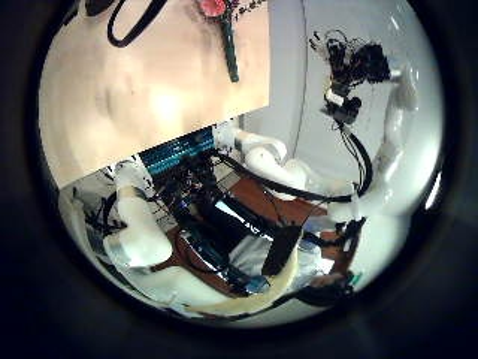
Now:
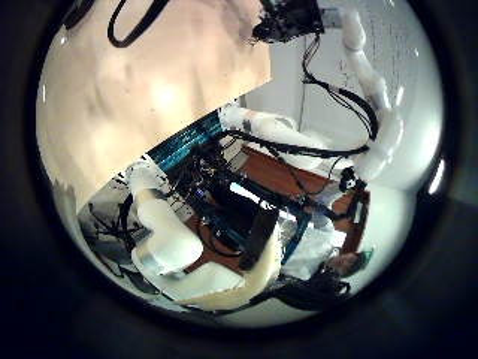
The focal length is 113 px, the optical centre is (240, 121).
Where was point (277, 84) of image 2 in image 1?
[275, 109]
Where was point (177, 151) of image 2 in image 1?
[167, 159]
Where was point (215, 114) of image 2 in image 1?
[210, 129]
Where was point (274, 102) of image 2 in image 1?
[270, 126]
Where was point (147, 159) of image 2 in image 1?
[136, 159]
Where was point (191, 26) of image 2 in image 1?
[200, 45]
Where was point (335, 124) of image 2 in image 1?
[329, 153]
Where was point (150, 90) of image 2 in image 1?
[153, 96]
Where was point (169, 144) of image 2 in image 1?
[161, 150]
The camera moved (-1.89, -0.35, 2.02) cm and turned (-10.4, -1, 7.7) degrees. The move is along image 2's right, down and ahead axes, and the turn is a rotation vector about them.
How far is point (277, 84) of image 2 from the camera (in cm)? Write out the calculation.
Same point in image 1: (275, 109)
Lens distortion: small
With the camera's turn undone = (275, 109) rotated by (10.4, 1, -7.7) degrees = (275, 83)
Shift in x = 275 - 277 = -2 px, too small to triangulate
Depth by eye: about 117.1 cm
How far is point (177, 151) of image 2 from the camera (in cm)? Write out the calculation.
Same point in image 1: (167, 159)
Lens distortion: too large to triangulate
Depth by eye: about 39.8 cm
